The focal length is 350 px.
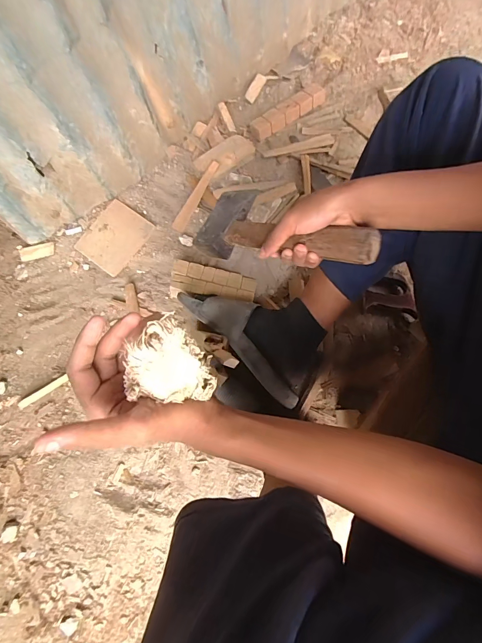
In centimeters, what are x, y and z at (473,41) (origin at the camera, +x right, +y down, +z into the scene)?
(56.6, -68.3, 84.8)

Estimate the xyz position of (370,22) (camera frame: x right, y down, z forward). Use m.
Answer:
(0.328, -0.754, 0.877)

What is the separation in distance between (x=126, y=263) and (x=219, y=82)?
0.46 metres

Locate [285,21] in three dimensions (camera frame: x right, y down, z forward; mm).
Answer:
(100, -673, 780)

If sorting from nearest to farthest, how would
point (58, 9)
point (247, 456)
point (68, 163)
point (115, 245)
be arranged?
1. point (247, 456)
2. point (58, 9)
3. point (68, 163)
4. point (115, 245)

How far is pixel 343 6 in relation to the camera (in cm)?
88.8

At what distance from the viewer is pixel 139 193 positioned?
29.77 inches

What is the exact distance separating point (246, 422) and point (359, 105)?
0.84 m

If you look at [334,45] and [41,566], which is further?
[334,45]

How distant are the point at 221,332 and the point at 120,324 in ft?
0.97

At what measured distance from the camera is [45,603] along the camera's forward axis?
542 mm

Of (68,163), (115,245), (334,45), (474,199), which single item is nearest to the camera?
(474,199)

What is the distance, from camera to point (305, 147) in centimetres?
78.1

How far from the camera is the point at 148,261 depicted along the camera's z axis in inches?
28.31

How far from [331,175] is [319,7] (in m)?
0.46

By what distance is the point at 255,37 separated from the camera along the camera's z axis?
764 millimetres

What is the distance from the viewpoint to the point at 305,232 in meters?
0.38

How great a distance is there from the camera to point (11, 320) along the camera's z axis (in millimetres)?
700

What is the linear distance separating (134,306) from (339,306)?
38.6 centimetres

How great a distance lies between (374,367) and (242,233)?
317mm

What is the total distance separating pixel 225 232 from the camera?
0.48m

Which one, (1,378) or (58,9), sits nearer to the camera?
(58,9)
